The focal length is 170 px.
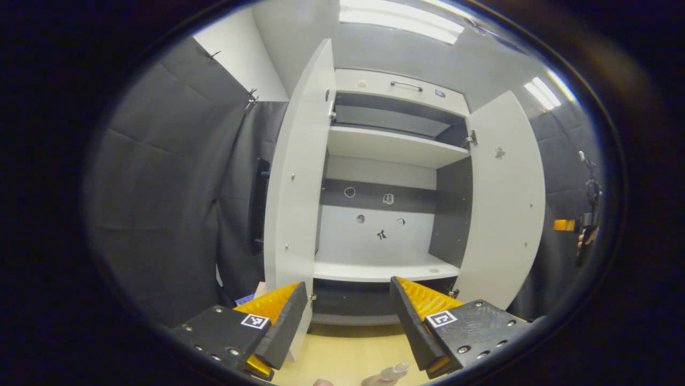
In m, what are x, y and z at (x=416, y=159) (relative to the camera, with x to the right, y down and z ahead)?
(0.296, -0.168, 0.628)

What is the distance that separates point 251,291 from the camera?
80.3 centimetres

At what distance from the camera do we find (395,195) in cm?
69.5

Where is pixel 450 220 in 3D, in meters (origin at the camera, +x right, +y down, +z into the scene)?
(0.420, 0.107, 0.566)

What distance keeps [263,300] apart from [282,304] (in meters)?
0.015

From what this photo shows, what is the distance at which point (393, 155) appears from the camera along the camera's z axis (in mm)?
613

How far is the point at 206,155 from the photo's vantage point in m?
0.698

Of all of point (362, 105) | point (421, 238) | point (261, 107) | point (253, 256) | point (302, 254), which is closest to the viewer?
point (302, 254)

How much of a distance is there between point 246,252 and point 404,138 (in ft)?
3.279

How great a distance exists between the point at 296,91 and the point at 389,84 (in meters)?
0.453

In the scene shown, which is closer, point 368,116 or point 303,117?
point 303,117

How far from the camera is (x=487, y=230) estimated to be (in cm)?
35.7

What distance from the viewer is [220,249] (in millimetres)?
777

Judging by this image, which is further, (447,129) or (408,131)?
(408,131)

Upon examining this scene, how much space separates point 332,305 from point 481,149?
2.625ft

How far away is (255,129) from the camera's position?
949 millimetres

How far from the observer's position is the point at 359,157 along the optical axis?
0.697 m

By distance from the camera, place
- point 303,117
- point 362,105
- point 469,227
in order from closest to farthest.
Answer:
point 303,117
point 469,227
point 362,105

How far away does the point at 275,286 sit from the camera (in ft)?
0.546

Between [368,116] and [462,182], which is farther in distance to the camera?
[368,116]

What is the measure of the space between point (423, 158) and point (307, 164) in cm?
50.7

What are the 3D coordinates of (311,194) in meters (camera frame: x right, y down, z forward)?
(-0.060, -0.004, 0.332)

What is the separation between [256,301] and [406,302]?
0.361 ft
